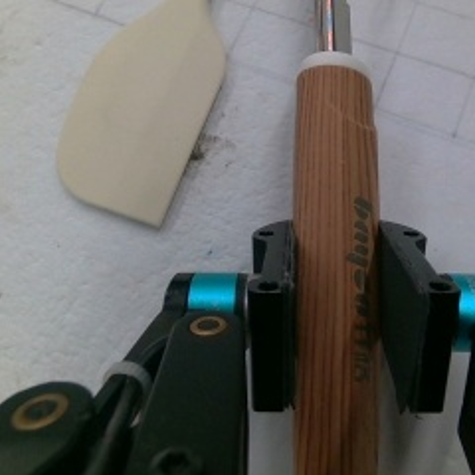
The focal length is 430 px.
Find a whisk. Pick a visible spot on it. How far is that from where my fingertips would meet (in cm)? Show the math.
Where the fingertips would meet: pixel (329, 265), depth ~ 11.4 cm
Whisk: pixel (335, 268), depth ~ 7.9 cm
Forward = object depth - fingertip depth = 7.9 - 11.4 = -3.5 cm
Right of the fingertips ~ -0.2 cm
Down from the fingertips ~ -0.2 cm
Total distance = sqrt(forward**2 + right**2 + down**2) = sqrt((-3.5)**2 + (-0.2)**2 + (-0.2)**2) = 3.5 cm
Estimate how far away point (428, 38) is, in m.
0.13
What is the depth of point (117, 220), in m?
0.12
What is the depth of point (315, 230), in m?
0.08
